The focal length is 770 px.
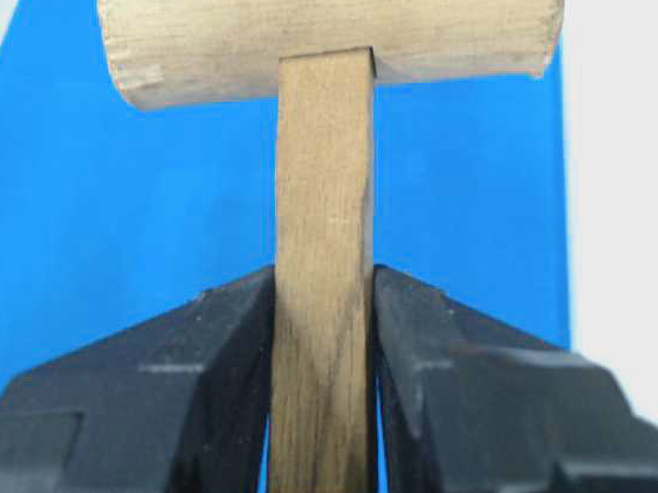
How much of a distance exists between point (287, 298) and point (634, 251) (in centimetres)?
21.1

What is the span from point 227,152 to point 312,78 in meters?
0.20

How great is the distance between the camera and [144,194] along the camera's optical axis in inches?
13.33

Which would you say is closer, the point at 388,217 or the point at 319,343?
the point at 319,343

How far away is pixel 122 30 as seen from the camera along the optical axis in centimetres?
15.1

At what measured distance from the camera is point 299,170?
14.0 centimetres

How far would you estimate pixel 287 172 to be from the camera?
0.14 metres

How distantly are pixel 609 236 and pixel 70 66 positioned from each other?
269mm

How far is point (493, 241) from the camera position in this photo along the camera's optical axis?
304mm

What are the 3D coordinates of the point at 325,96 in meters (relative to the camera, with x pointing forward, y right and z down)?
(0.144, -0.001, -0.028)

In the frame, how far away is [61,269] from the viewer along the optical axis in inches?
12.79

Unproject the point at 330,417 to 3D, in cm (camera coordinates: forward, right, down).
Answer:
(12.5, 0.0, 2.8)

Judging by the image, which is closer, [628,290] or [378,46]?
[378,46]

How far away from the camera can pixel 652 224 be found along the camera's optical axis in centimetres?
30.6

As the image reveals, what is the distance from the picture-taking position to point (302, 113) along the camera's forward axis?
14.4 centimetres

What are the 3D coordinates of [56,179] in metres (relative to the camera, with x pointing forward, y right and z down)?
(0.352, -0.124, -0.031)

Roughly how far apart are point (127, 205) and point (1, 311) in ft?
0.22

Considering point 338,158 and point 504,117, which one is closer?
point 338,158

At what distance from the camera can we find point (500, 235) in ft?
1.00

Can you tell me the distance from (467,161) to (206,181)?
0.11 metres

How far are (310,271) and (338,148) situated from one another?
0.02 meters
